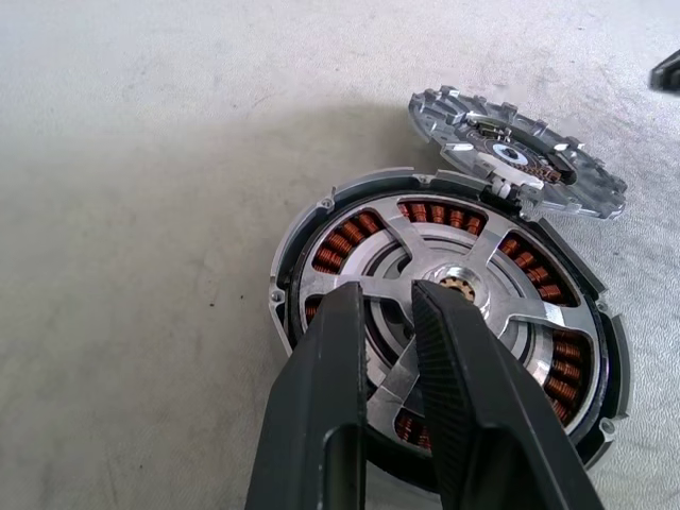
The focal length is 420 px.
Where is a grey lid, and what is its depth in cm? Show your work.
Pixel: (532, 165)
Endpoints: (410, 101), (622, 211)
Size in the image = sqrt((622 - 410)^2 + (211 - 101)^2) = 239 px
Actual size: about 9.6 cm
Depth = focal length * actual size / size in the image = 420 * 9.6 / 239 = 16.9 cm
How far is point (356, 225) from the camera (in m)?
0.13
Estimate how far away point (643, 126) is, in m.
0.21
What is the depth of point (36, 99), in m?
0.18
